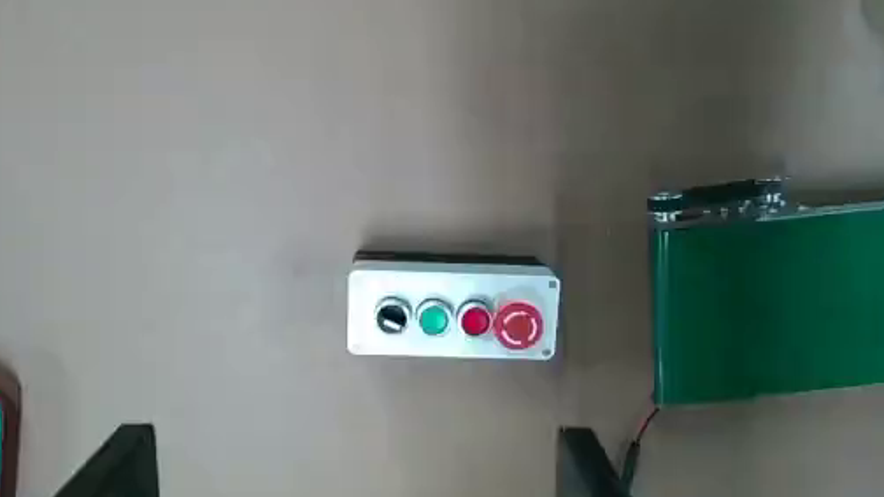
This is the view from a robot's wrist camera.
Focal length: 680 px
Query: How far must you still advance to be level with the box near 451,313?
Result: Approximately 0.382 meters
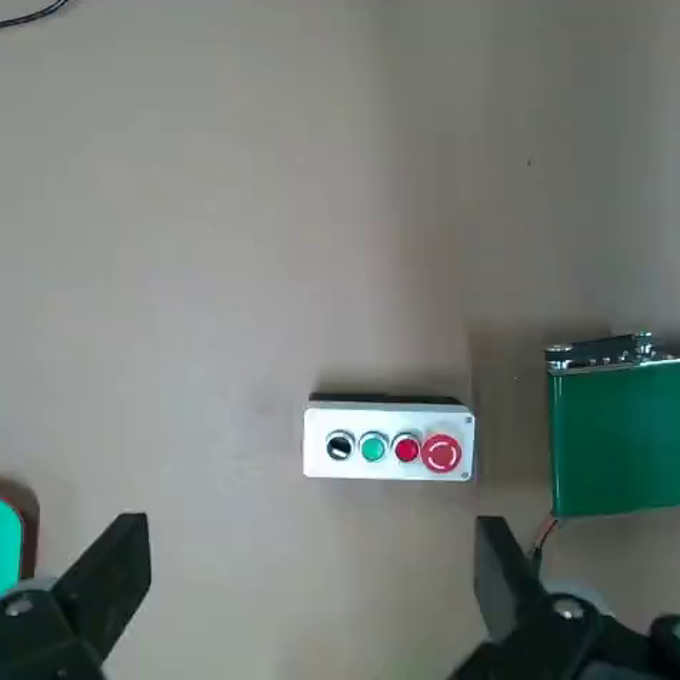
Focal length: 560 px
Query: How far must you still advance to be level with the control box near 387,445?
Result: Approximately 0.382 meters
